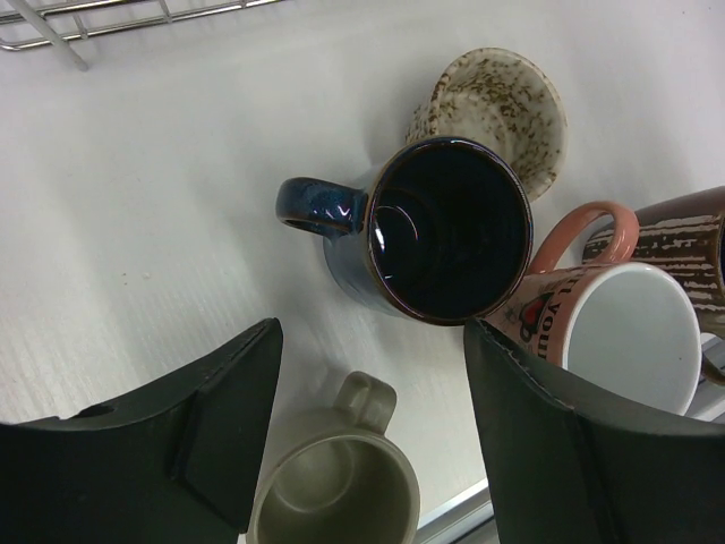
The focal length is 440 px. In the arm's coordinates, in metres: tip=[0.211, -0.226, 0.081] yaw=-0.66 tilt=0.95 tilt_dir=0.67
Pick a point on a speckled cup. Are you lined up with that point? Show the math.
Speckled cup: pixel (499, 102)
Where the gripper would land, going straight down: (327, 317)
Offset right in the image ≈ 0.088 m
Offset up in the image ≈ 0.112 m
Image right, in the arm's axes = (cos(yaw), sin(yaw)) = (cos(-0.66), sin(-0.66)) = (0.790, -0.613)
Image up, in the arm's axes = (-sin(yaw), cos(yaw)) = (0.613, 0.790)
Move = offset right × image right + offset up × image up = 0.088 × (0.790, -0.613) + 0.112 × (0.613, 0.790) = (0.138, 0.035) m
Target = tip + move = (0.211, -0.226) + (0.138, 0.035) = (0.349, -0.191) m
Length of the move = √(0.138² + 0.035²) = 0.142 m
Lined up (within 0.02 m)? 0.142 ≥ 0.02, so no
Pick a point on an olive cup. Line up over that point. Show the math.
Olive cup: pixel (334, 493)
Where the gripper would land, going straight down: (327, 317)
Offset right in the image ≈ 0.002 m
Offset up in the image ≈ -0.081 m
Image right, in the arm's axes = (cos(yaw), sin(yaw)) = (cos(-0.66), sin(-0.66)) = (0.790, -0.613)
Image up, in the arm's axes = (-sin(yaw), cos(yaw)) = (0.613, 0.790)
Move = offset right × image right + offset up × image up = 0.002 × (0.790, -0.613) + (-0.081) × (0.613, 0.790) = (-0.048, -0.065) m
Target = tip + move = (0.211, -0.226) + (-0.048, -0.065) = (0.163, -0.291) m
Length of the move = √((-0.048)² + (-0.065)²) = 0.081 m
Lined up before the move (within 0.02 m)? 0.081 ≥ 0.02, so no
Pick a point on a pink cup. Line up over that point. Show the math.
Pink cup: pixel (629, 329)
Where the gripper would land, going straight down: (327, 317)
Offset right in the image ≈ 0.118 m
Offset up in the image ≈ -0.003 m
Image right, in the arm's axes = (cos(yaw), sin(yaw)) = (cos(-0.66), sin(-0.66)) = (0.790, -0.613)
Image up, in the arm's axes = (-sin(yaw), cos(yaw)) = (0.613, 0.790)
Move = offset right × image right + offset up × image up = 0.118 × (0.790, -0.613) + (-0.003) × (0.613, 0.790) = (0.091, -0.075) m
Target = tip + move = (0.211, -0.226) + (0.091, -0.075) = (0.302, -0.301) m
Length of the move = √(0.091² + (-0.075)²) = 0.118 m
Lined up before the move (within 0.02 m)? 0.118 ≥ 0.02, so no
